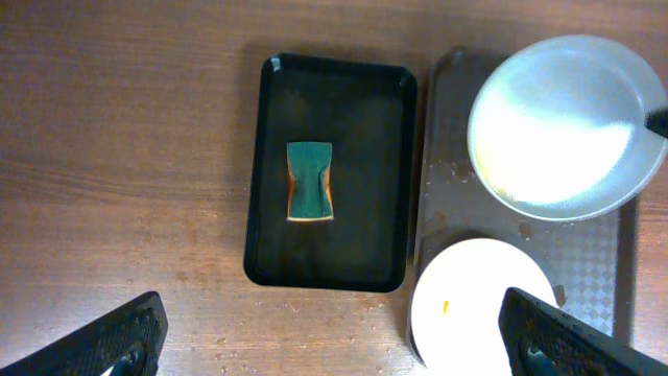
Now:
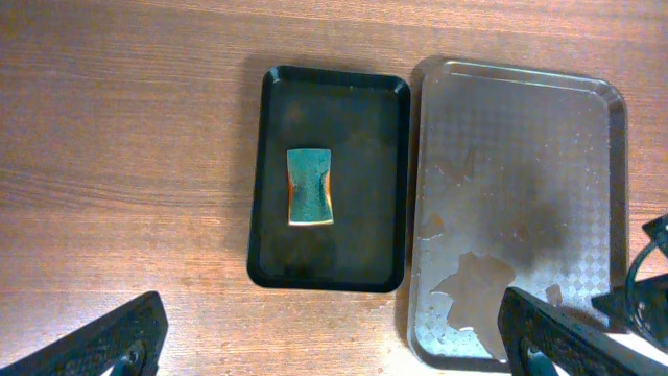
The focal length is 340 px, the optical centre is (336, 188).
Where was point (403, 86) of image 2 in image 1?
[409, 77]
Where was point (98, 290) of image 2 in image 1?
[91, 284]
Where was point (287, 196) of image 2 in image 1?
[286, 191]
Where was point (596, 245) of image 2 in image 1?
[603, 247]
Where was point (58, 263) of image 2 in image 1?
[50, 256]
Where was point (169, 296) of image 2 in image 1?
[164, 290]
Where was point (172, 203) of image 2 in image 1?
[167, 195]
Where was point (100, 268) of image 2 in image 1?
[93, 262]
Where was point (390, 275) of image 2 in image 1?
[390, 273]
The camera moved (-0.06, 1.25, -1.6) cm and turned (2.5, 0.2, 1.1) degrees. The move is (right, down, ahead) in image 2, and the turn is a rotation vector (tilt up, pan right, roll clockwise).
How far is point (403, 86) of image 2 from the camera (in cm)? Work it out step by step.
In image 1: (409, 77)
Lens distortion: small
Without the rotation = (409, 77) rotated by (-2.5, -0.2, -1.1) degrees = (405, 92)
Parallax in y = 92 − 86 = 6 px, too small to triangulate
Depth ≈ 44.4 cm
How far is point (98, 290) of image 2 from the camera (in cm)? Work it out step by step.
In image 1: (91, 284)
Lens distortion: small
Without the rotation = (91, 284) rotated by (-2.5, -0.2, -1.1) degrees = (88, 305)
Parallax in y = 305 − 290 = 15 px
Pixels from centre = 305 − 188 = 117 px
Depth = (focal length × move down − pixels from centre × move ahead) / parallax = (340 × 1.25 − 117 × (-1.6)) / 15 = (425 − (-187.2)) / 15 = 612.2 / 15 = 40.8 cm
